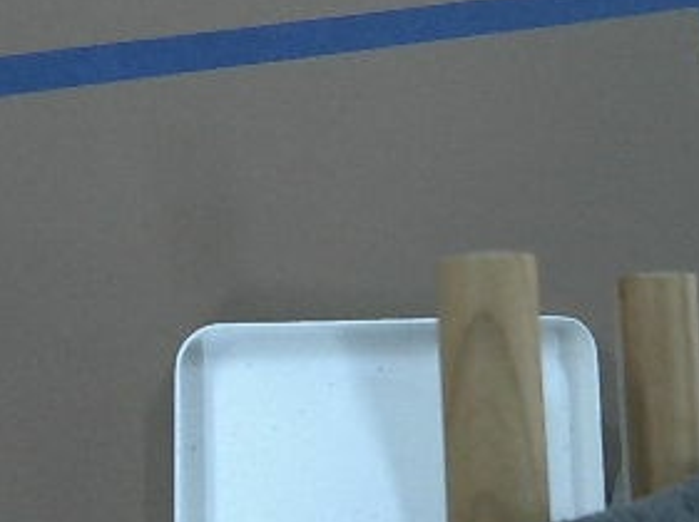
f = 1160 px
Q1. Tell me the distance from the viewpoint to pixel [53, 349]. Answer in cm.
A1. 28.6

Q2. Give me the range from the camera to pixel [650, 349]. Answer in cm.
A2. 16.3

Q3. Pixel [103, 495] — depth, in cm?
A3. 28.4

